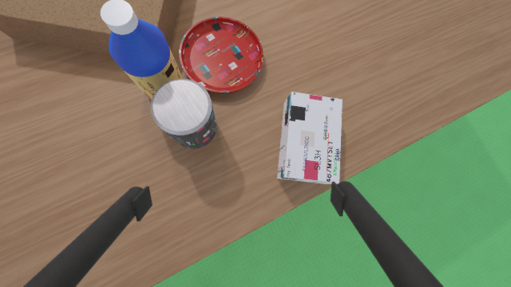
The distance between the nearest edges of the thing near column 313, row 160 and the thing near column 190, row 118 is 112 millimeters.
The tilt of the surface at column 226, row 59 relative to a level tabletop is 0°.
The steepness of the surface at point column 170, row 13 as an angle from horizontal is 90°.
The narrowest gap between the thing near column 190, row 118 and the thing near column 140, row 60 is 18 millimeters.
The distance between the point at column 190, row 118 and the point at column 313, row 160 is 187 millimeters.
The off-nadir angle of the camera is 12°.
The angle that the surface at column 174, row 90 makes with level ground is 0°.
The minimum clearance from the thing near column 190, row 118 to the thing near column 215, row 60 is 28 millimeters.
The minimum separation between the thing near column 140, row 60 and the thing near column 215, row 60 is 7 millimeters.
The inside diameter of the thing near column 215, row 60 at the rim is 139 millimeters.
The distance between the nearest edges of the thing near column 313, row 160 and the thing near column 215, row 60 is 66 millimeters.
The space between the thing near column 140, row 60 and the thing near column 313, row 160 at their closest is 176 millimeters.
